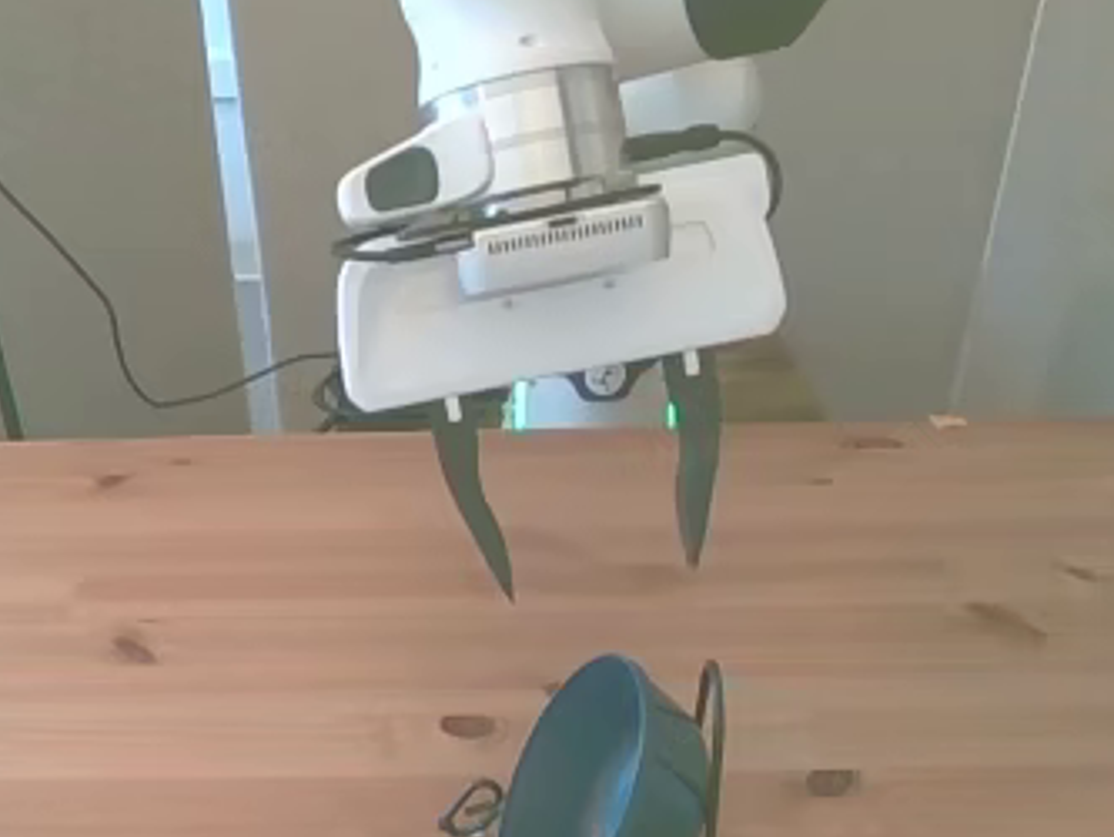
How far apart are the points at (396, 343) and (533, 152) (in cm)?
9.9
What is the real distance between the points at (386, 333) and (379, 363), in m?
0.01
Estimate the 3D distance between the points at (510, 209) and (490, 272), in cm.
3.0
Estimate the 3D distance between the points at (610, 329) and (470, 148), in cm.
10.0
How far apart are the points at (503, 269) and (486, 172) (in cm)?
4.6
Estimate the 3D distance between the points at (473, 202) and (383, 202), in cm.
3.8
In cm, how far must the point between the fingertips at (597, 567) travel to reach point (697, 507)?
5.4
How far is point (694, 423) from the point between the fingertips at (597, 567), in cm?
7.9
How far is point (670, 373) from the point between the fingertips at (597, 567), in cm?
9.5
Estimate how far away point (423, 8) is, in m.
0.55
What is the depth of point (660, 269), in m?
0.57
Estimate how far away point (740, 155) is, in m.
0.58
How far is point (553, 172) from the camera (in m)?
0.54
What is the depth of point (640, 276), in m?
0.57
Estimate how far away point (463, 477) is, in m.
0.59
